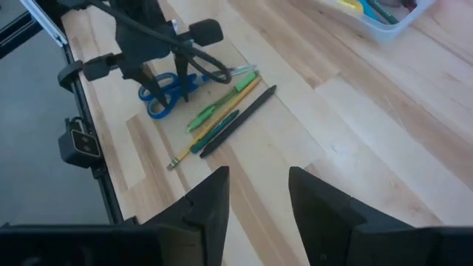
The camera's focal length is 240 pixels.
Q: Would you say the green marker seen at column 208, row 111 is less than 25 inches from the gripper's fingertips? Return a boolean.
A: true
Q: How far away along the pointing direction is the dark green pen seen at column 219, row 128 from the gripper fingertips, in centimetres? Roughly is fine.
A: around 23 centimetres
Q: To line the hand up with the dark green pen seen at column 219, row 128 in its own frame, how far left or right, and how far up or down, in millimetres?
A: left by 37 millimetres; down by 56 millimetres
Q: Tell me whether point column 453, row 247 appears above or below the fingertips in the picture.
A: below
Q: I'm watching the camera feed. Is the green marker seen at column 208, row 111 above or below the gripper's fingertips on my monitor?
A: above
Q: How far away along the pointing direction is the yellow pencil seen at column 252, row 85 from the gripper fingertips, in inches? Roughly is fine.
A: around 10 inches
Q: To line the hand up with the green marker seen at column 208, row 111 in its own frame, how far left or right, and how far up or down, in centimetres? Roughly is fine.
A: left by 5 centimetres; down by 4 centimetres
